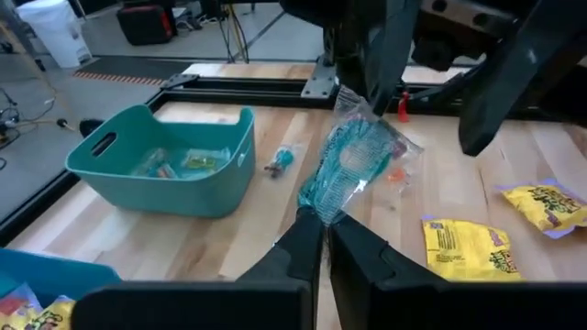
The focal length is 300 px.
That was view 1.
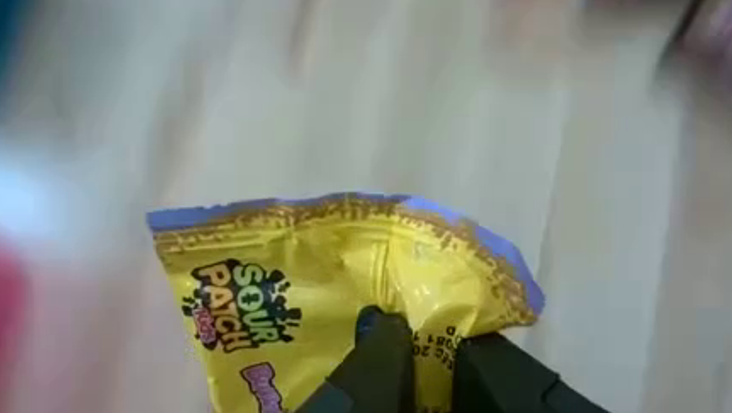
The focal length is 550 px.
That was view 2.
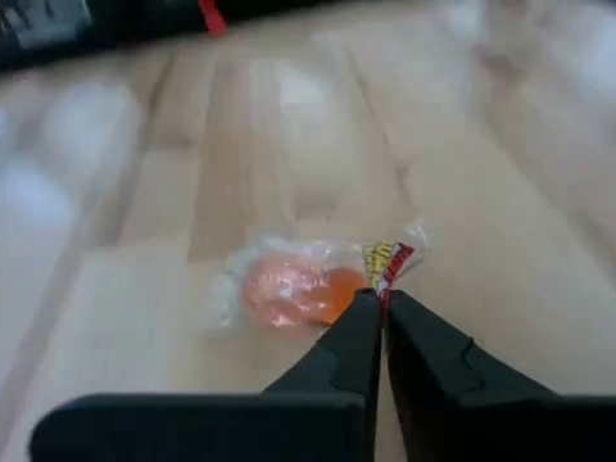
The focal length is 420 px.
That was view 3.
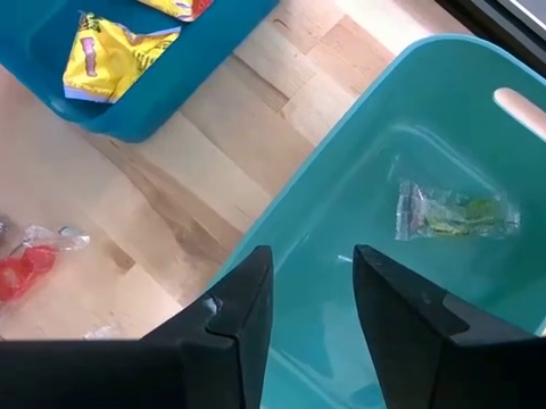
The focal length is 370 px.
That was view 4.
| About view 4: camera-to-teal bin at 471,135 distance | 0.218 m |
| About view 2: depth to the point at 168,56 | 0.292 m |
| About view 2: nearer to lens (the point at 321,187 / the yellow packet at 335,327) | the yellow packet at 335,327 |
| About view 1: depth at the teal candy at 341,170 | 0.105 m |
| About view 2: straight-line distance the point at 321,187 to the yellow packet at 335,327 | 0.151 m |
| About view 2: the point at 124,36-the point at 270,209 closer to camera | the point at 270,209 |
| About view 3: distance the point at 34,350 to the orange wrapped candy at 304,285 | 0.091 m |
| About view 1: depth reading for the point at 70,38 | 3.061 m |
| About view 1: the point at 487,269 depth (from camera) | 0.265 m |
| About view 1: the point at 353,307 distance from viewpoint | 0.070 m |
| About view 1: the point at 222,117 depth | 0.523 m |
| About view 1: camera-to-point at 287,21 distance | 3.732 m |
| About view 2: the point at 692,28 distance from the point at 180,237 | 0.220 m |
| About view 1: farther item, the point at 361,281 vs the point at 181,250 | the point at 181,250 |
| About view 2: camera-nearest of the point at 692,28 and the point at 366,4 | the point at 692,28 |
